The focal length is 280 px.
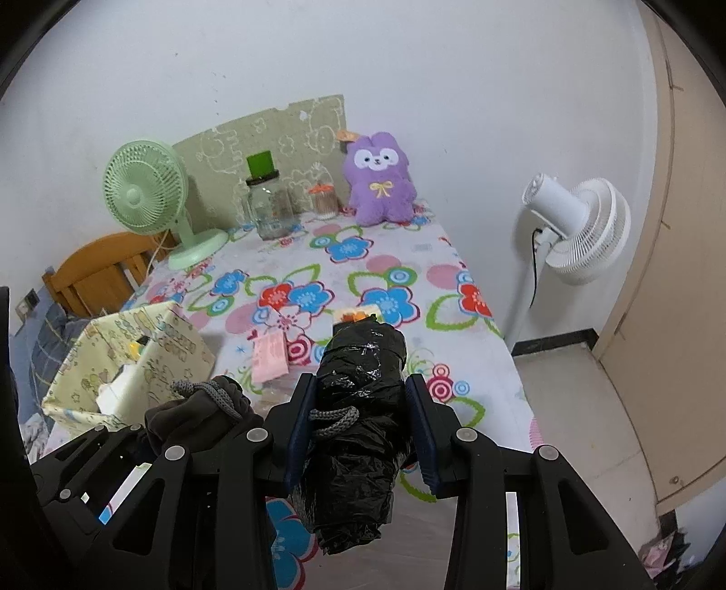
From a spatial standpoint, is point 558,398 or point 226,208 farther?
point 558,398

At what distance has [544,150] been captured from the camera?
53.7cm

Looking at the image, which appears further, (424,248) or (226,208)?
(226,208)

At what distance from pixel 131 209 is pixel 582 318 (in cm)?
156.4

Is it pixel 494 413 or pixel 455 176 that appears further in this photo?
pixel 455 176

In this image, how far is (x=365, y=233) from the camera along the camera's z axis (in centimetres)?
51.8

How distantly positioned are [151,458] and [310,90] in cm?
67.6

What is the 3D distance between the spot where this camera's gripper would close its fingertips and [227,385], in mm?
71

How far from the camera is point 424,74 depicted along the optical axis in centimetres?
44.4

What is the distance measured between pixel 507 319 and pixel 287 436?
1.006 meters

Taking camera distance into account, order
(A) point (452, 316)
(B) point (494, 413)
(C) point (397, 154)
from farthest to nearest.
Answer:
(C) point (397, 154)
(A) point (452, 316)
(B) point (494, 413)

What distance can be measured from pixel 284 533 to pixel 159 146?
23.69 inches

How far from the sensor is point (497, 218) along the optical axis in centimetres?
67.6

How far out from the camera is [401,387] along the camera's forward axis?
0.110 meters

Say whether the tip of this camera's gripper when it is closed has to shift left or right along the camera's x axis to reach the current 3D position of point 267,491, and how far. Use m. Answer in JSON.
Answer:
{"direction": "left", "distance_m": 0.027}

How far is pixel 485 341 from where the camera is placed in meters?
0.280

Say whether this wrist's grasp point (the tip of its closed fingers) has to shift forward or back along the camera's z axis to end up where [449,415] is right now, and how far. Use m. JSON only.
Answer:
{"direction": "back", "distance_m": 0.041}

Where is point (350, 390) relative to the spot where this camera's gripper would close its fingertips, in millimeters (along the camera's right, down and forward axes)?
(-5, -5, -23)

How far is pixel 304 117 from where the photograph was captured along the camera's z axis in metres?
0.514

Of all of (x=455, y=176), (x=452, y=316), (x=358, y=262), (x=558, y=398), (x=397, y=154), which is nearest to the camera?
(x=452, y=316)

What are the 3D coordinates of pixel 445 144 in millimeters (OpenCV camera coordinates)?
(200, -394, 556)

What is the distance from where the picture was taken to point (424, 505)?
0.168 meters

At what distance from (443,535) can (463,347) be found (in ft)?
0.615

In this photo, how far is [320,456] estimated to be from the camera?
8.8 centimetres

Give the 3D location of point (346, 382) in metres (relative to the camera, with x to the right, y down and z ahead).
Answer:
(-0.005, 0.028, 0.108)

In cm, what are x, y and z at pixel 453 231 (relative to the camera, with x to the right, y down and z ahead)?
(25.2, -21.4, 70.6)

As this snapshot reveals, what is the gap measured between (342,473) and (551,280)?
102.3 centimetres
